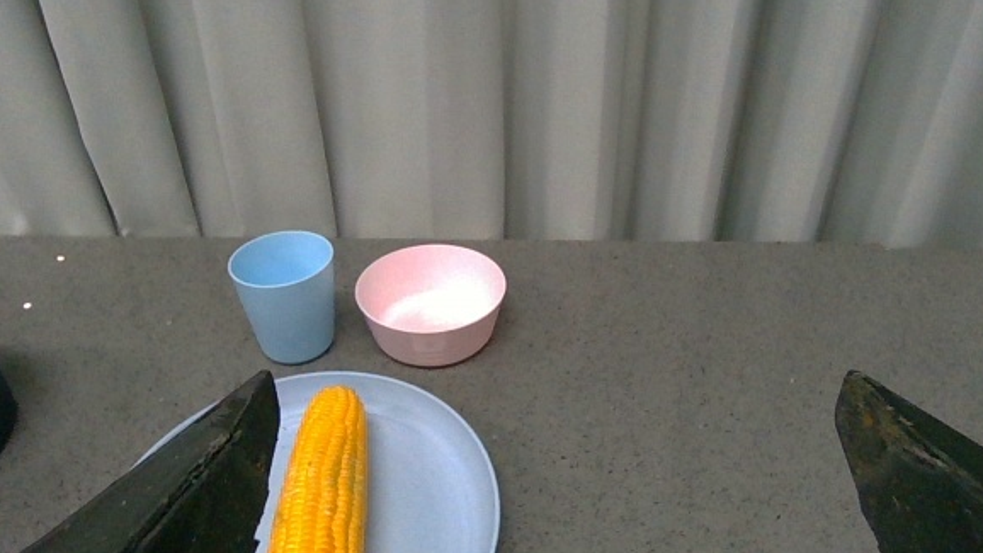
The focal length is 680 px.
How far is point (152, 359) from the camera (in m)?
0.535
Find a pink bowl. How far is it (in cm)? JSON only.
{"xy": [432, 305], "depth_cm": 58.6}
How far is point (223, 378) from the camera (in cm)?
51.7
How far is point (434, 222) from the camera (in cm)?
68.2
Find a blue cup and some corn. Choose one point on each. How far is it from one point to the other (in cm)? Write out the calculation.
Blue cup: pixel (281, 293), depth ≈ 48.1 cm
Corn: pixel (313, 509), depth ≈ 35.0 cm
Gap across the image ≈ 11.6 cm
Depth gap = 48.1 - 35.0 = 13.1 cm
Straight-line distance = √(gap across the image² + depth gap²) = √(11.6² + 13.1²) = 17.5 cm
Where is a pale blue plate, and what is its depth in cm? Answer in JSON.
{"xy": [436, 502], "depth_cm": 40.5}
